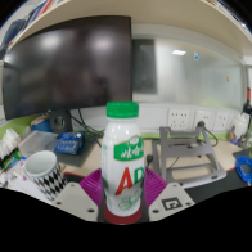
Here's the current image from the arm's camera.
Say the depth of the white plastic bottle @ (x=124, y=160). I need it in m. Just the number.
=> 0.101
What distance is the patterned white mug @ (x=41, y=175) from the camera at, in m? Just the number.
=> 0.132
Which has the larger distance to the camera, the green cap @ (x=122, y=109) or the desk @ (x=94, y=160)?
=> desk
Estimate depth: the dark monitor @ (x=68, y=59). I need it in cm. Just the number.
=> 26.4
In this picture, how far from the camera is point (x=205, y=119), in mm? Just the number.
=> 379
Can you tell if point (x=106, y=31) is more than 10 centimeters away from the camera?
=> yes
